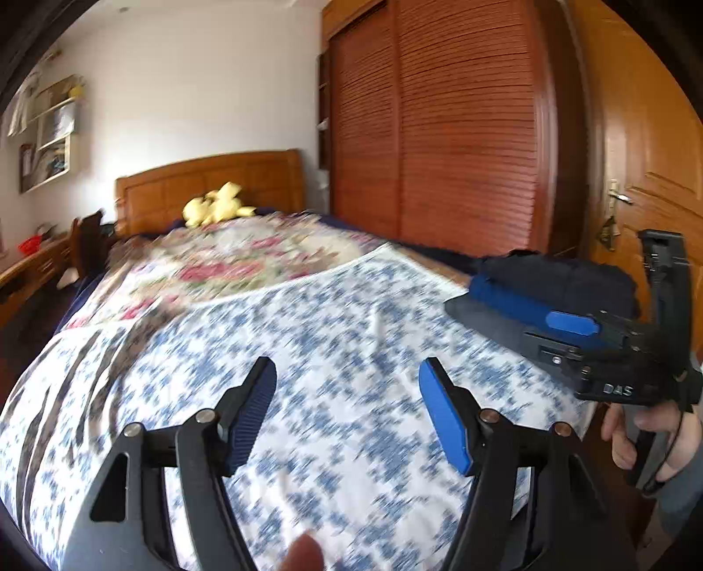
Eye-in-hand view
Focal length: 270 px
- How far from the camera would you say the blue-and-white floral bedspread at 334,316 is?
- ~66.4 cm.
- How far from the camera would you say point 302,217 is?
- ~176.0 cm.
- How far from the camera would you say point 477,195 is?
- ~82.8 cm.
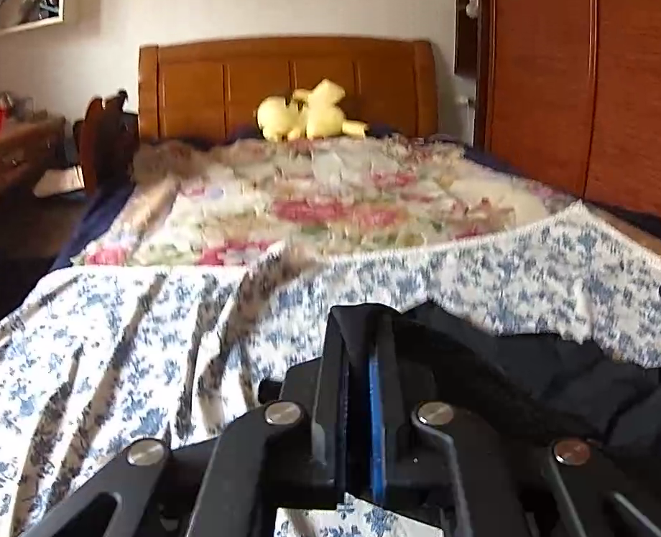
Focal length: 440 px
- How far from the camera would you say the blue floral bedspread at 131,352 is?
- ~63.5 cm.
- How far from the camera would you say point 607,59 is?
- ~105.3 cm.
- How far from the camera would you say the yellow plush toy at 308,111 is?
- ~185.7 cm.
